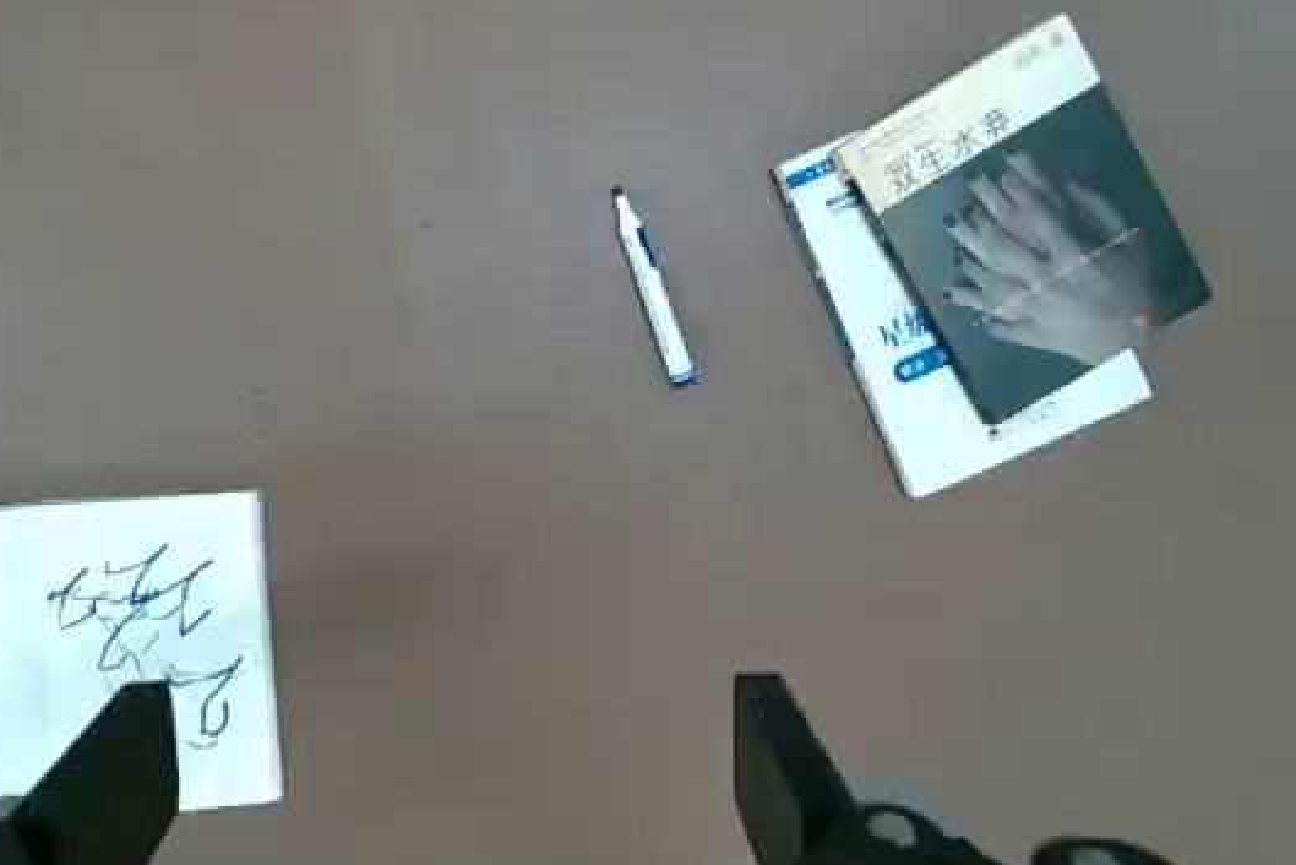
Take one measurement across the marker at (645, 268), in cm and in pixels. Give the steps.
Actual size ≈ 13.6 cm
Opposite edges: (617, 186), (684, 383)
Size in pixels = √((684 - 617)² + (383 - 186)²) = 208 px
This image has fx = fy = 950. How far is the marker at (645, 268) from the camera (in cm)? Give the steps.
Depth = focal length × actual size / size in pixels = 950 × 13.6 / 208 = 62.1 cm
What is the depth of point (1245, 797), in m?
0.648
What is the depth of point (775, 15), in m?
0.619
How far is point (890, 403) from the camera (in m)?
0.622
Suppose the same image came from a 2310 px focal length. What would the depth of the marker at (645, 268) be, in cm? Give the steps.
Depth = focal length × actual size / size in pixels = 2310 × 13.6 / 208 = 151.0 cm
